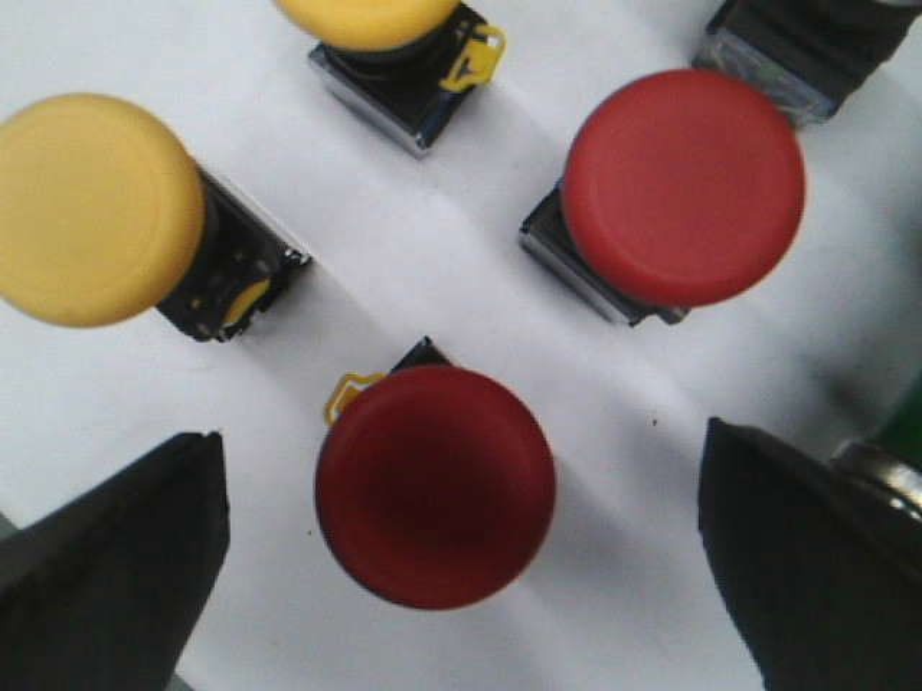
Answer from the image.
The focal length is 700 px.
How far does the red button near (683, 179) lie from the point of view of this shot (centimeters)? Maybe 11.2cm.
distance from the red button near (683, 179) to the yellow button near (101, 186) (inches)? 3.6in
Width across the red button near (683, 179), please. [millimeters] Close to 38mm.
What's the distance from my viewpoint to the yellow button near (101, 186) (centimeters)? It's 11.2cm away.
